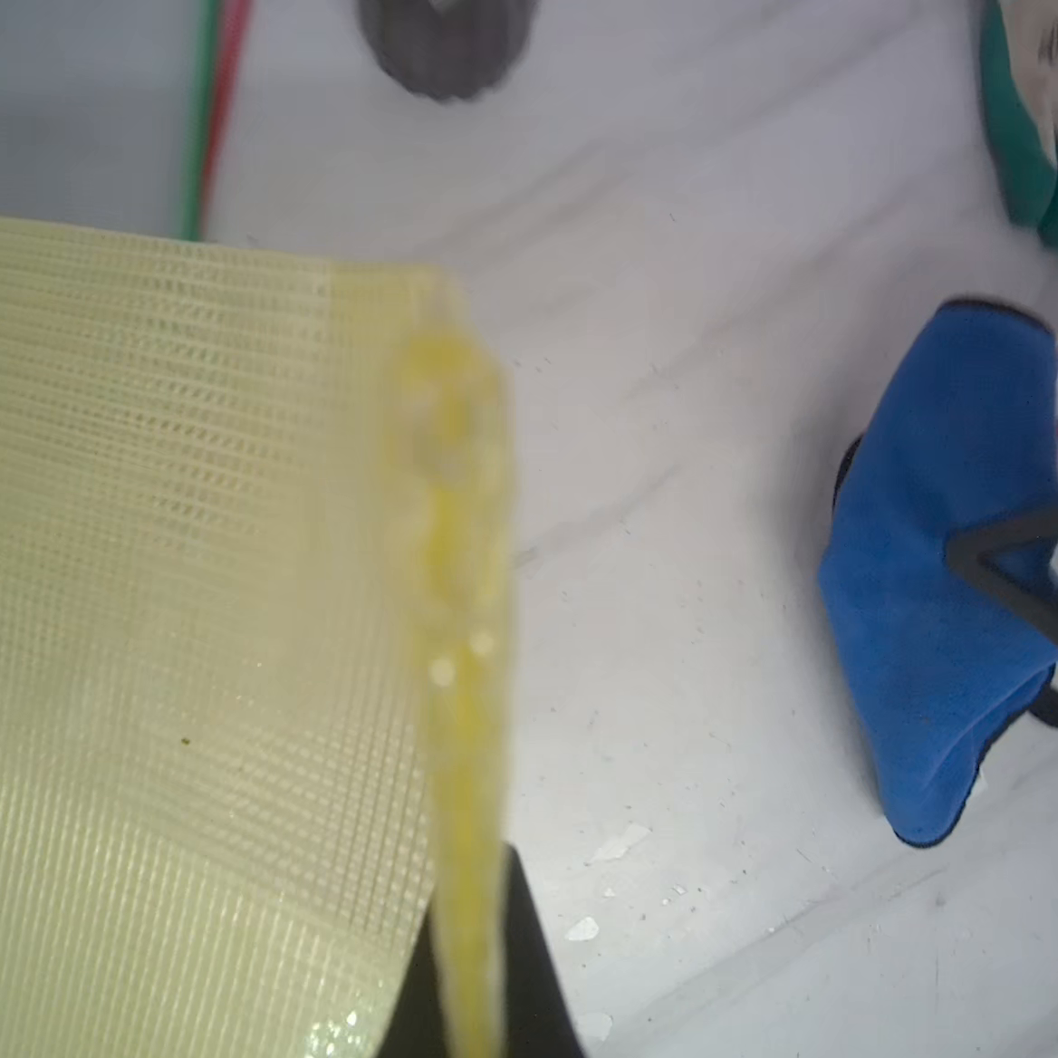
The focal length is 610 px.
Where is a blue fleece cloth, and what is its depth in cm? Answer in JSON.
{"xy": [949, 666], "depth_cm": 28.6}
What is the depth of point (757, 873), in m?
0.347
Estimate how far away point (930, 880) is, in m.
0.359
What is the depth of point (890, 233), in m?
0.396
